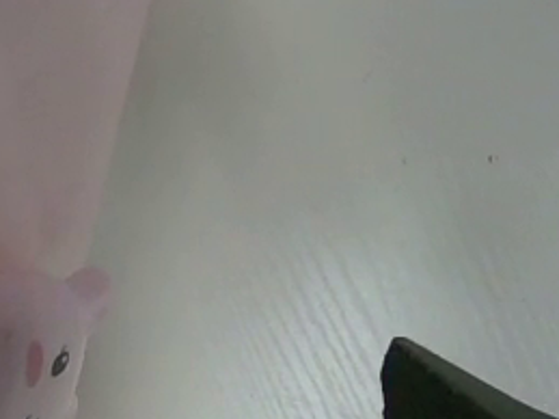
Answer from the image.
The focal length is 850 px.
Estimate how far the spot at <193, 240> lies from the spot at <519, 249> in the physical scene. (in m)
~0.121 m
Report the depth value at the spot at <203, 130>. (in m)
~0.337 m
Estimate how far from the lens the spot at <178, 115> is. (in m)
~0.339 m
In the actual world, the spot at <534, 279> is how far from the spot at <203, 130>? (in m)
~0.133 m
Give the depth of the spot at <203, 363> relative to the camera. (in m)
~0.345 m
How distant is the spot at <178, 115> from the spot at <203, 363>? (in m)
~0.101 m
